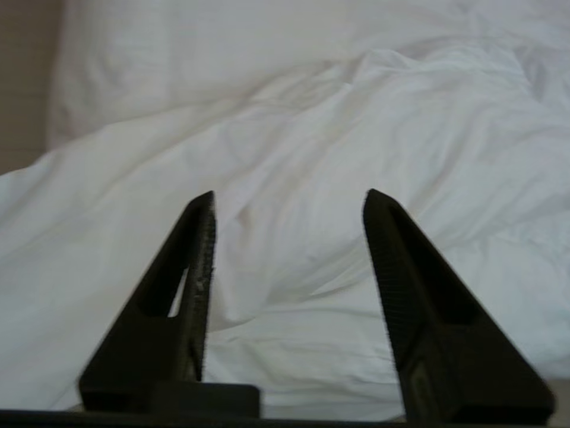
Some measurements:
From the lens, the spot at (110, 36) is about 52.3 cm away.
From the lens, the spot at (516, 201) is about 56.1 cm away.
From the lens, the spot at (449, 177) is about 50.2 cm away.
From the lens, the spot at (439, 185) is about 49.6 cm away.
